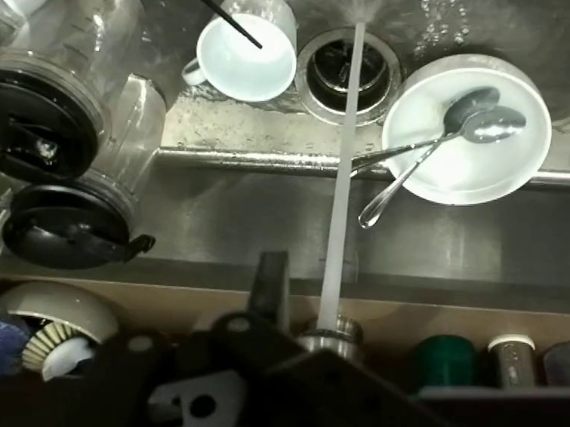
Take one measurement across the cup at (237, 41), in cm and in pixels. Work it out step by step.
Real size: about 8.7 cm
Edge pixels: (206, 26), (294, 70)
Size in pixels = sqrt((294 - 206)^2 + (70 - 26)^2) = 98 px
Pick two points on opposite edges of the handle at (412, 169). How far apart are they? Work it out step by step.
Real size: about 12.8 cm
Edge pixels: (360, 225), (442, 138)
Size in pixels = sqrt((442 - 360)^2 + (225 - 138)^2) = 120 px
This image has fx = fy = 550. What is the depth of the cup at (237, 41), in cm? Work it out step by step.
Depth = focal length * real size / size in pixels = 550 * 8.7 / 98 = 48.8 cm
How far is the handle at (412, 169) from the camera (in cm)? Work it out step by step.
Depth = focal length * real size / size in pixels = 550 * 12.8 / 120 = 58.7 cm
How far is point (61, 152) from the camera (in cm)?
41.3
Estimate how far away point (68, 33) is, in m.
0.428
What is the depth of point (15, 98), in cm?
37.6
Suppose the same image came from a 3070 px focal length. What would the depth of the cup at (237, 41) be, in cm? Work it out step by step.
Depth = focal length * real size / size in pixels = 3070 * 8.7 / 98 = 272.5 cm
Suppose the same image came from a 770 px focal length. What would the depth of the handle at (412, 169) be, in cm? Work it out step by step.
Depth = focal length * real size / size in pixels = 770 * 12.8 / 120 = 82.1 cm
